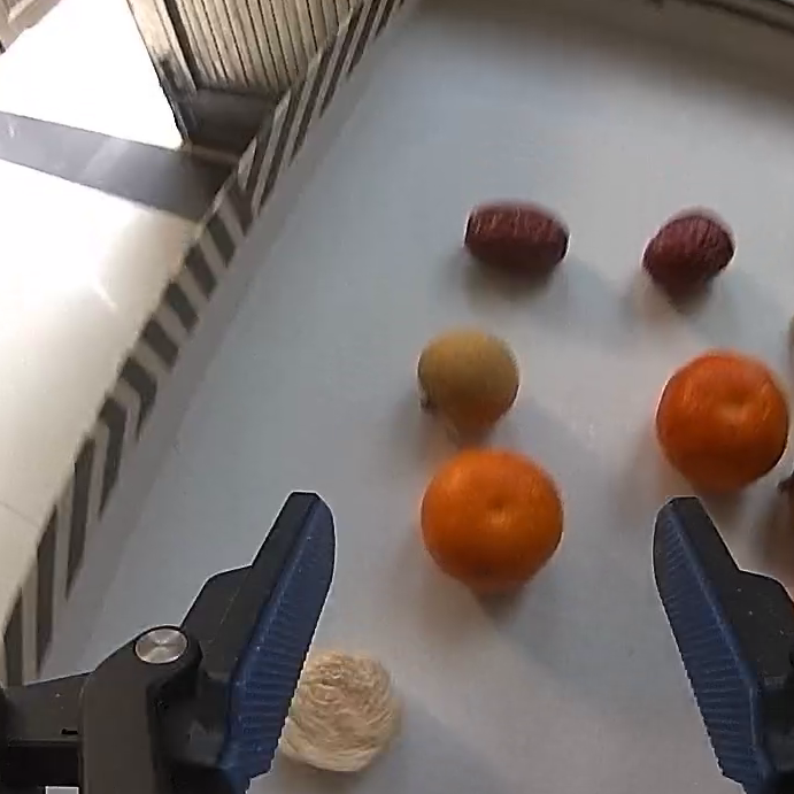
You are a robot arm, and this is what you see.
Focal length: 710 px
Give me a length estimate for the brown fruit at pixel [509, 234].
2.9 cm

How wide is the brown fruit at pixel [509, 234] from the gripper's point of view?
2.0 cm

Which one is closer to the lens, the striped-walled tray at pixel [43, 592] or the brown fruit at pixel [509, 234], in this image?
the striped-walled tray

